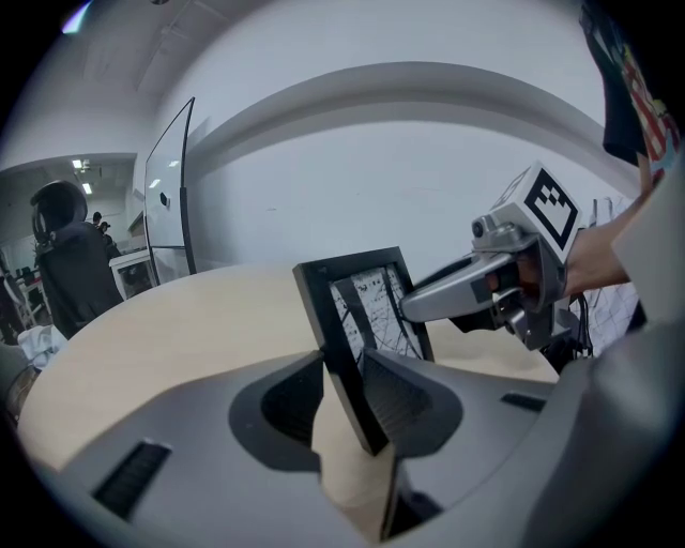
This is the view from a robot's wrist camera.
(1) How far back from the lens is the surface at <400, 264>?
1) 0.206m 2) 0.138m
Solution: 2
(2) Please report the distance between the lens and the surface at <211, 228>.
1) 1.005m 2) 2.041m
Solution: 1
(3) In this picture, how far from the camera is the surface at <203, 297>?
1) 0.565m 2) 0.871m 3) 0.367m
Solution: 3
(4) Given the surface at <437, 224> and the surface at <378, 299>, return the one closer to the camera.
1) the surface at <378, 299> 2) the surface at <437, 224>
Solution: 1
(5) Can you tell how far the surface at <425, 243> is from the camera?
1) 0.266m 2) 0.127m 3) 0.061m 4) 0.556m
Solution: 4
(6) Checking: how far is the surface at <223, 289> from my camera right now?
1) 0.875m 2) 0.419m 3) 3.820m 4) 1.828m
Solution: 2
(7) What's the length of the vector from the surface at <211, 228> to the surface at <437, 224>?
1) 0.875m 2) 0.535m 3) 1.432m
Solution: 3
